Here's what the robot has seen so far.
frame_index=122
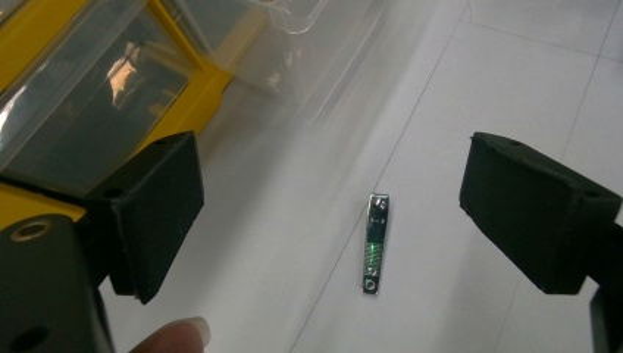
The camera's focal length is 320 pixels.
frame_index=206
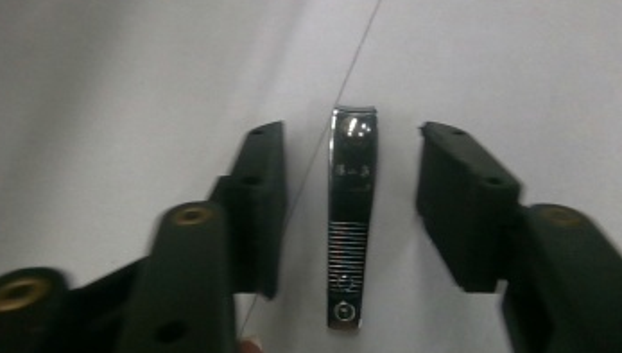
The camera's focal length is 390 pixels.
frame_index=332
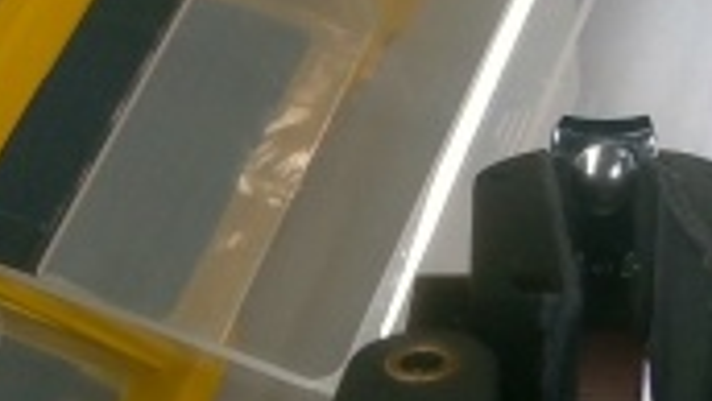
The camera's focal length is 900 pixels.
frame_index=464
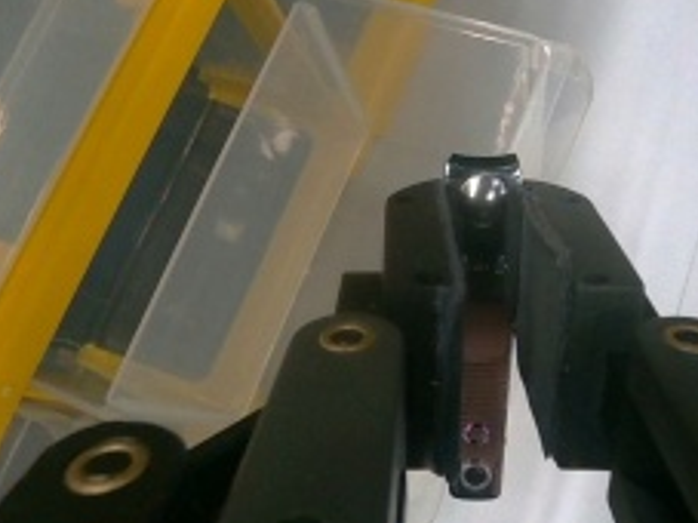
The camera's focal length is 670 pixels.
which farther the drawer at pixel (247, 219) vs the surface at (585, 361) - The drawer at pixel (247, 219)
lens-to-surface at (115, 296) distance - 25.9cm
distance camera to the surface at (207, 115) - 27.7cm
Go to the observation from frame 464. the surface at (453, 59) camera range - 18.2cm
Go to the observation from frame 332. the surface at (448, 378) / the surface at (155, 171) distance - 14.8cm
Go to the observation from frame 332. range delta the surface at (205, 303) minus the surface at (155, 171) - 3.7cm
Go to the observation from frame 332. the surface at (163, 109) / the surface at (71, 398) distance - 8.0cm
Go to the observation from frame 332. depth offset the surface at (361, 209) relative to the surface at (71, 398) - 4.1cm
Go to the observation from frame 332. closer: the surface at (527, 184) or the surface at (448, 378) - The surface at (448, 378)
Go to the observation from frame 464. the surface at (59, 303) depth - 15.8cm
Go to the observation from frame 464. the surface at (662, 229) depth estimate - 23.4cm
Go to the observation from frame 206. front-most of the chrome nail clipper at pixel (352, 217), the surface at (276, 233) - The surface at (276, 233)
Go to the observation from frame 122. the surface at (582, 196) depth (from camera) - 6.3cm
